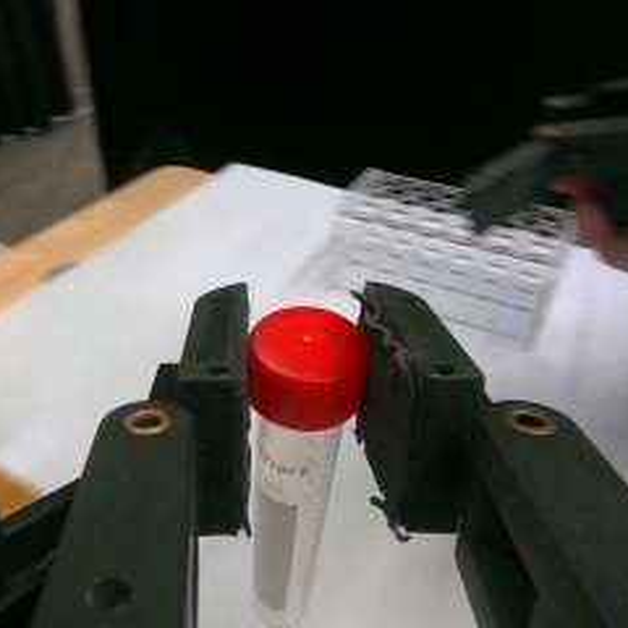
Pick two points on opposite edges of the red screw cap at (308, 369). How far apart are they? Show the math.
Real size ~ 2.1 cm
Endpoints: (308, 307), (308, 430)
Size in the image = 430 - 307 = 123 px
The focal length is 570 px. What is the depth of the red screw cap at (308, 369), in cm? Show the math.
Distance = focal length * real size / size in the image = 570 * 2.1 / 123 = 9.7 cm
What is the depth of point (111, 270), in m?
0.475
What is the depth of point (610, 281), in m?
0.462
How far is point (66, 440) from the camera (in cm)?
32.9
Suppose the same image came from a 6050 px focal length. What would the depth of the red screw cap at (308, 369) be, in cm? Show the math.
Distance = focal length * real size / size in the image = 6050 * 2.1 / 123 = 103.3 cm
